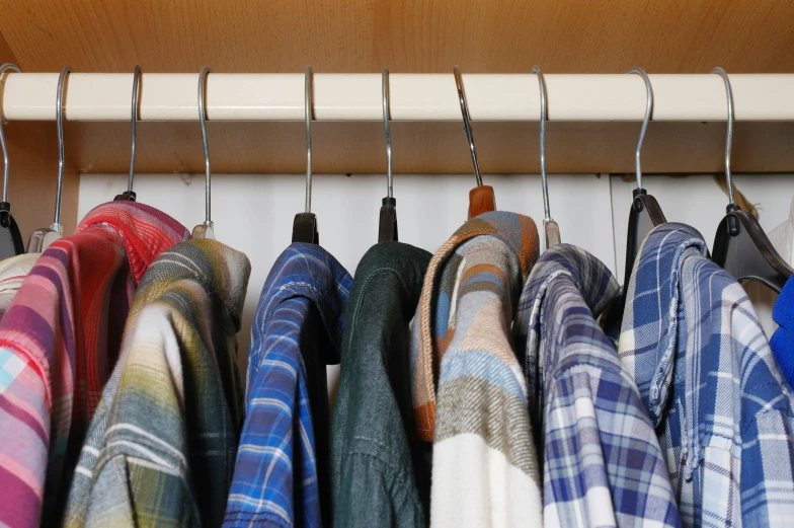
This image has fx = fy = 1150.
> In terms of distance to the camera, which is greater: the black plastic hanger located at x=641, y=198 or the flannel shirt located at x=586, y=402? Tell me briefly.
Probably the black plastic hanger.
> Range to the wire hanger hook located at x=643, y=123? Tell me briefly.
It's about 30.8 in away.
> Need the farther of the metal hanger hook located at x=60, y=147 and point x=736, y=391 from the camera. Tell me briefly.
My answer is the metal hanger hook located at x=60, y=147.
